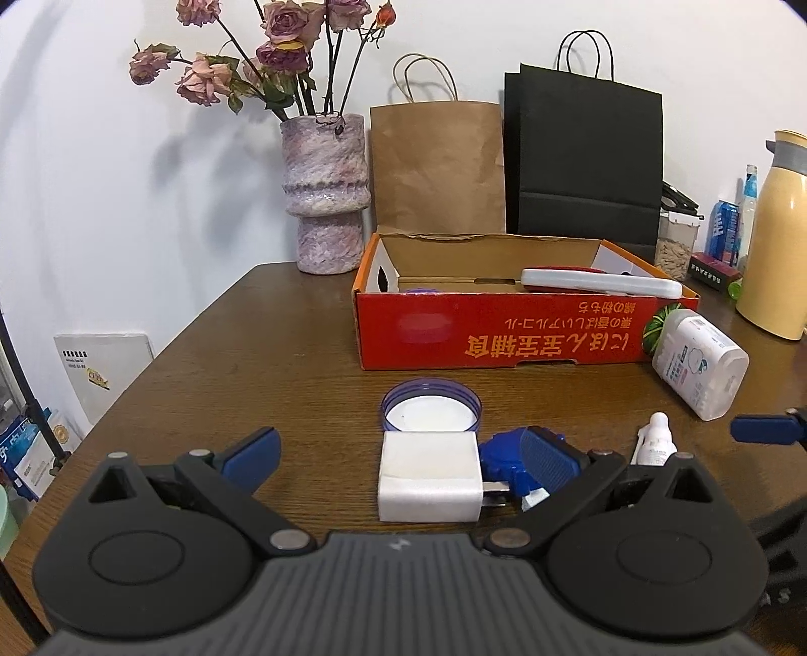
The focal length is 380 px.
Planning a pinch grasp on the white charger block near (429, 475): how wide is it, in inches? 2.0 in.
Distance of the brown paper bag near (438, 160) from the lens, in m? 0.516 m.
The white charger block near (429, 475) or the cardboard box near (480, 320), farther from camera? The cardboard box.
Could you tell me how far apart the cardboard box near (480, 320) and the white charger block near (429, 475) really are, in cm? 14.6 cm.
